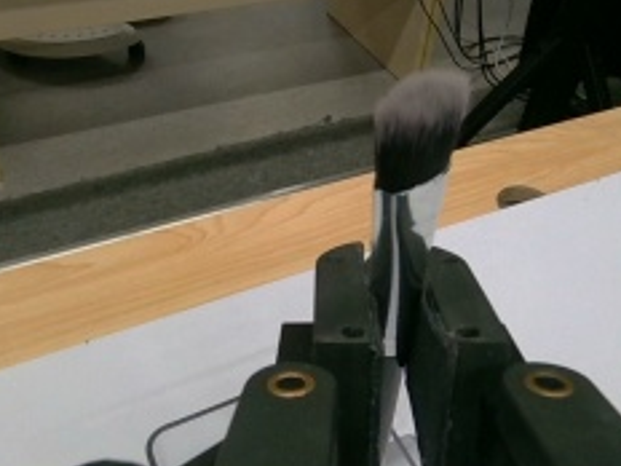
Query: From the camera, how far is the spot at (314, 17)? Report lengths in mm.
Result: About 2085 millimetres
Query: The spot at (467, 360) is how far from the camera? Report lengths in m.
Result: About 0.077 metres
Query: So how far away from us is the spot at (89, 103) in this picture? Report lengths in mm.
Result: About 1636 millimetres
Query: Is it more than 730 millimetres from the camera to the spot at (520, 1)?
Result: Yes
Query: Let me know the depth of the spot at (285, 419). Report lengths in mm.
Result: About 65 millimetres
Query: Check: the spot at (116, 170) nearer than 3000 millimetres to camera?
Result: Yes
